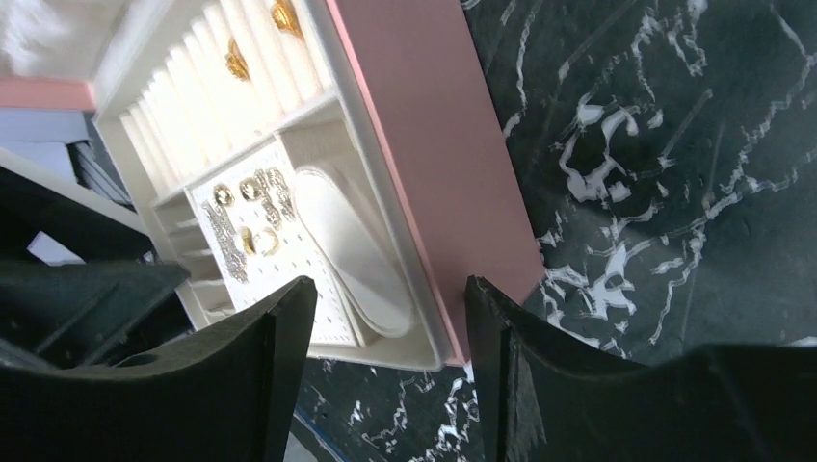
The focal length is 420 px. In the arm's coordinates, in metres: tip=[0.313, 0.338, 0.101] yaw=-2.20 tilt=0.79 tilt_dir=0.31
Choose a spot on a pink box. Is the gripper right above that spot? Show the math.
Pink box: at (434, 144)
Going straight down, the gripper lands at: (388, 283)
Error right in the image ≈ 0.001 m
Error up in the image ≈ 0.046 m
Image right, in the arm's axes = (cos(yaw), sin(yaw)) = (cos(-2.20), sin(-2.20)) = (-0.589, -0.808)
Image up, in the arm's axes = (-sin(yaw), cos(yaw)) = (0.808, -0.589)
Move = error right × image right + error up × image up = 0.001 × (-0.589, -0.808) + 0.046 × (0.808, -0.589) = (0.037, -0.028) m
New position = tip + move = (0.313, 0.338) + (0.037, -0.028) = (0.350, 0.310) m
Distance to move = √(0.037² + (-0.028)²) = 0.046 m
Lined up (within 0.02 m)? 0.046 ≥ 0.02, so no
